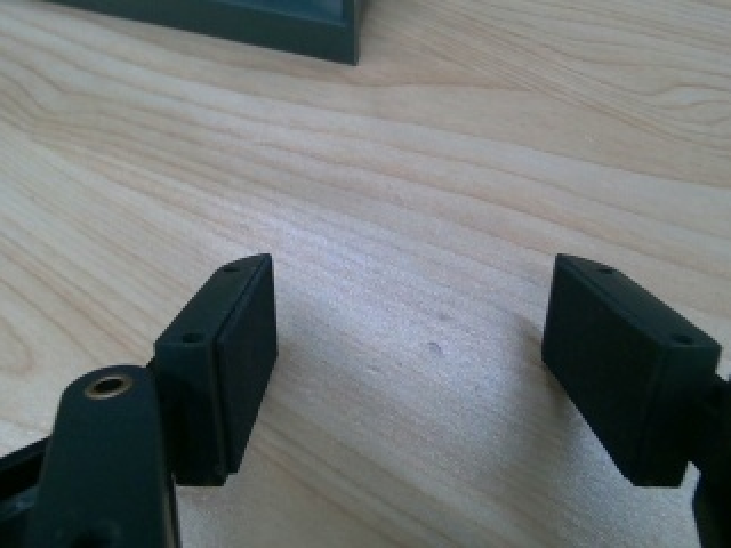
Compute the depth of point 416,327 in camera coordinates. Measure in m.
0.111 meters
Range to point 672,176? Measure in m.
0.129 meters
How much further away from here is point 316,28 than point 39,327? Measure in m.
0.034 meters
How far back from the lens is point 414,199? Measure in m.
0.128 meters
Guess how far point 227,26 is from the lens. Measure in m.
0.157 meters
